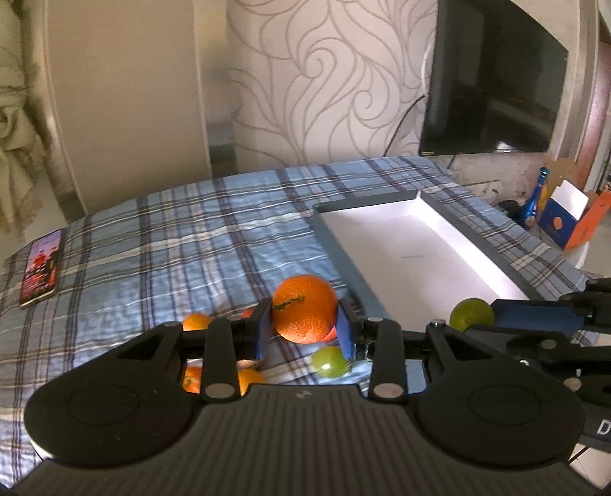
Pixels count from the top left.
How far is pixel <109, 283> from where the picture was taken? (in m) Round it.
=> ~0.29 m
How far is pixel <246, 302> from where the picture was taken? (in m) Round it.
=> ~0.28 m
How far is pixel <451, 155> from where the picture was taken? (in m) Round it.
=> ~0.80 m
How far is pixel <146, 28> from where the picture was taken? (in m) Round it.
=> ~0.32 m
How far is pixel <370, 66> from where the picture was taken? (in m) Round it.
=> ~0.56 m
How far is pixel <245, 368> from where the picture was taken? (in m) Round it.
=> ~0.21 m
